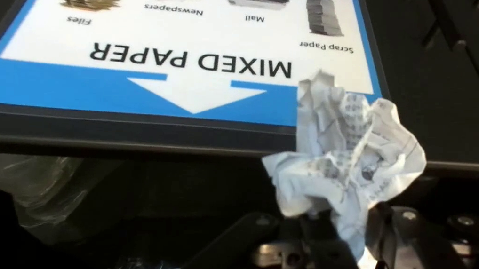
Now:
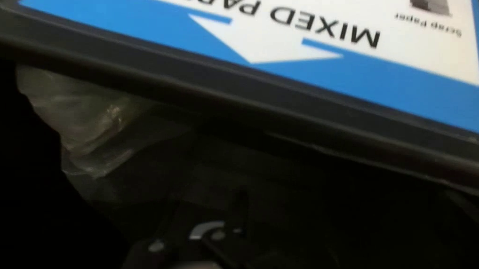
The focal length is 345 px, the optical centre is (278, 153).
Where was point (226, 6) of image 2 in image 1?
[158, 62]
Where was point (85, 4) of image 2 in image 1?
[26, 85]
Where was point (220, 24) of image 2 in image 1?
[157, 81]
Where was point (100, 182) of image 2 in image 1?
[61, 226]
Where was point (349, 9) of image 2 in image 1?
[262, 45]
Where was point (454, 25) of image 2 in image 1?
[347, 44]
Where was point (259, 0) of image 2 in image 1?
[185, 51]
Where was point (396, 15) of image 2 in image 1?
[301, 44]
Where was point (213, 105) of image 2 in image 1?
[171, 156]
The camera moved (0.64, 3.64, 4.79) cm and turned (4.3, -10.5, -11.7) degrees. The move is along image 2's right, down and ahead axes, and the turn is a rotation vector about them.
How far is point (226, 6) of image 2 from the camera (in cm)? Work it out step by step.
Same point in image 1: (158, 62)
Lens distortion: small
Without the rotation = (158, 62) rotated by (-4.3, 10.5, 11.7) degrees = (243, 77)
Shift in y = 77 - 6 = 71 px
Pixels from centre = 77 - 153 = -76 px
Depth = (focal length * move down - pixels from centre * move ahead) / shift = (345 * 3.64 - (-76) * 4.79) / 71 = (1255.8 - (-364.04)) / 71 = 1619.84 / 71 = 22.8 cm
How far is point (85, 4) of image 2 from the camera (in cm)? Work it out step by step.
Same point in image 1: (26, 85)
Lens distortion: small
Without the rotation = (26, 85) rotated by (-4.3, 10.5, 11.7) degrees = (129, 79)
Shift in y = 79 - 4 = 75 px
Pixels from centre = 79 - 153 = -74 px
Depth = (focal length * move down - pixels from centre * move ahead) / shift = (345 * 3.64 - (-74) * 4.79) / 75 = (1255.8 - (-354.46)) / 75 = 1610.26 / 75 = 21.5 cm
